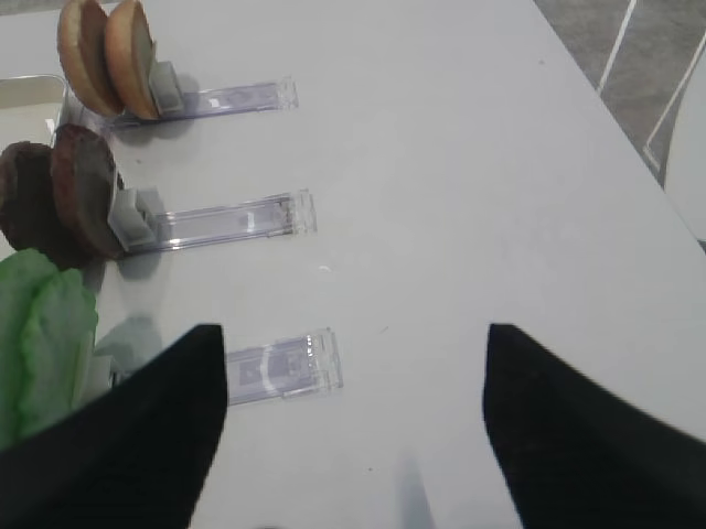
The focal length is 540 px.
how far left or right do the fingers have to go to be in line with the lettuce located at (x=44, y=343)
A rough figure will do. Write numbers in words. thirteen centimetres left
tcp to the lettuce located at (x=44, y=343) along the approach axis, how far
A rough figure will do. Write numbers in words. nine centimetres
